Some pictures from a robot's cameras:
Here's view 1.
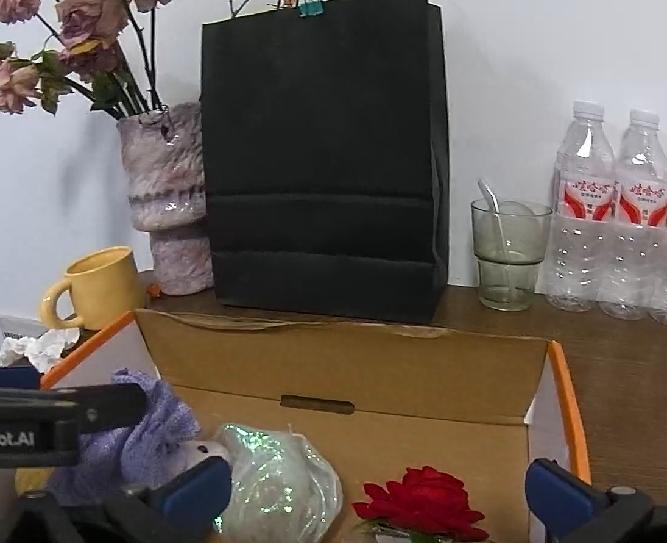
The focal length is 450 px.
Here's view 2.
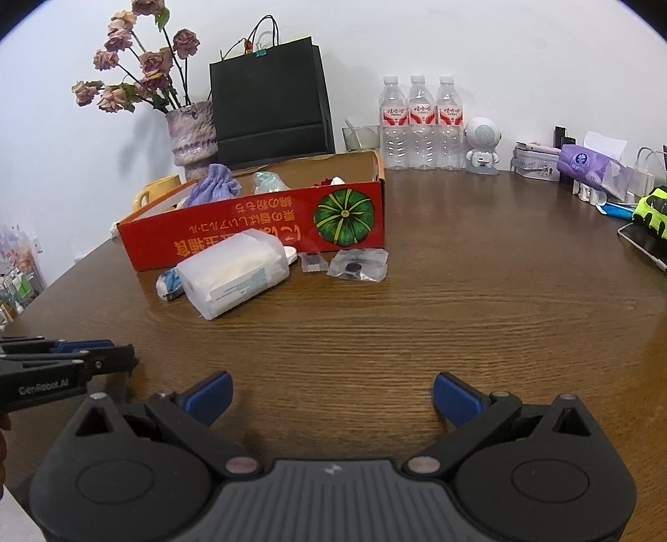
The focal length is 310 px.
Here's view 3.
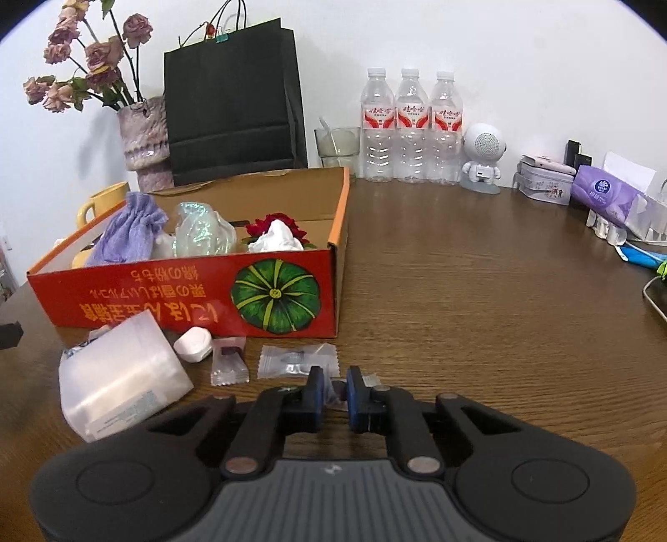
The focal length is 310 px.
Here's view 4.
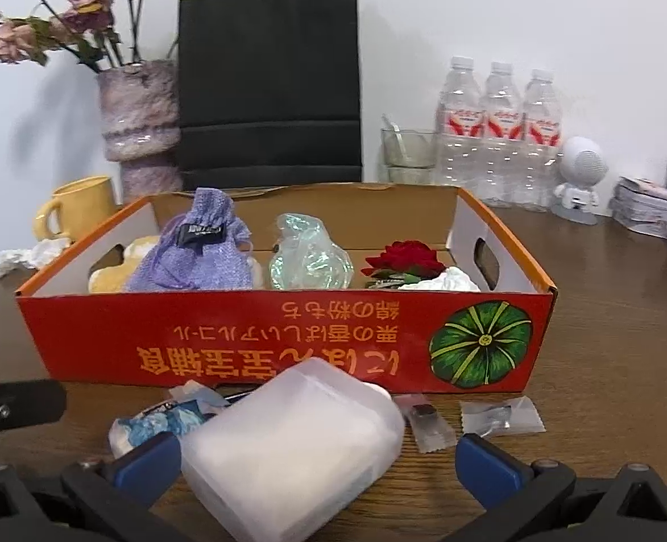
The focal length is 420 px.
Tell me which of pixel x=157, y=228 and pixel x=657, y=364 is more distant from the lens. pixel x=157, y=228
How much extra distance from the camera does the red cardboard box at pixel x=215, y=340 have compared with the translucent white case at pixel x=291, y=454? 2.8 inches
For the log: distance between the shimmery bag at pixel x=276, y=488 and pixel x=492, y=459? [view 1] 5.8 inches
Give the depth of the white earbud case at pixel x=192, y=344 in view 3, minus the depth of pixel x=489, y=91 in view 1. -9.9 inches
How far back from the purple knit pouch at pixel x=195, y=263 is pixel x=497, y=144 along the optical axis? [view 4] 11.2 inches
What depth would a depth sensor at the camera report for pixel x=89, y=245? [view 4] 12.3 inches
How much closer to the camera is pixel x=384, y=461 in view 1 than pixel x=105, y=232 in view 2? 26.6 inches
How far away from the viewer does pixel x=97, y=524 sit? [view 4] 2.3 inches
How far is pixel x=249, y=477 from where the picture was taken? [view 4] 5.7 inches
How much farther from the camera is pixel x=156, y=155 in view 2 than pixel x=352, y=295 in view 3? 19.6 inches
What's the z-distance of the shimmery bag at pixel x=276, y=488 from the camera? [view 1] 7.5 inches
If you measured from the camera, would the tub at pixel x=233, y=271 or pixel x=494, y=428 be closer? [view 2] pixel x=494, y=428
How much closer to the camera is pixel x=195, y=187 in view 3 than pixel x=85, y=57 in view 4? 4.7 inches
